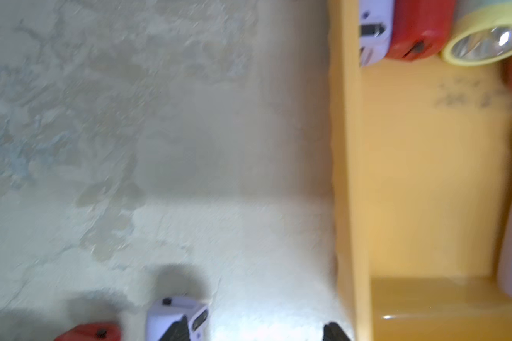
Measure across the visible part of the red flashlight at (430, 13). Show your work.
Physical size ≈ 3.4 cm
Edge pixels: (394, 8), (452, 16)
Apparent size = sqrt((452 - 394)^2 + (16 - 8)^2) = 59 px
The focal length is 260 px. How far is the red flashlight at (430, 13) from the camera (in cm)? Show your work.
Depth = focal length * physical size / apparent size = 260 * 3.4 / 59 = 15.0 cm
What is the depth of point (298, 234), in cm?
19.1
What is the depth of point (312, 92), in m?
0.189
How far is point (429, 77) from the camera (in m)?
0.191
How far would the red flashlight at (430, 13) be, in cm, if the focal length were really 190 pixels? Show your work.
Depth = focal length * physical size / apparent size = 190 * 3.4 / 59 = 10.9 cm
